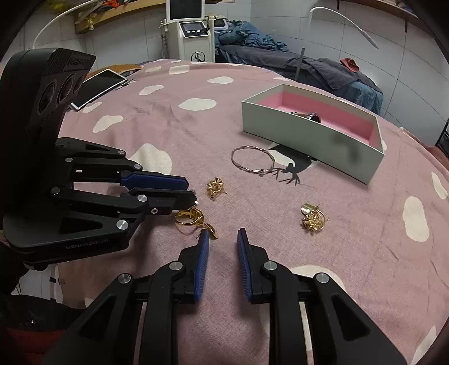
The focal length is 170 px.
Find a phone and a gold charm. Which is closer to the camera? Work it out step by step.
Phone: pixel (105, 80), depth ≈ 44.6 cm
Gold charm: pixel (214, 186), depth ≈ 16.4 cm
Comparison: 16.4 < 44.6
Closer to the camera: gold charm
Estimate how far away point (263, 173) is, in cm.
18.1
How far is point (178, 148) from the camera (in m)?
0.208
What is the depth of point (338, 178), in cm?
17.0
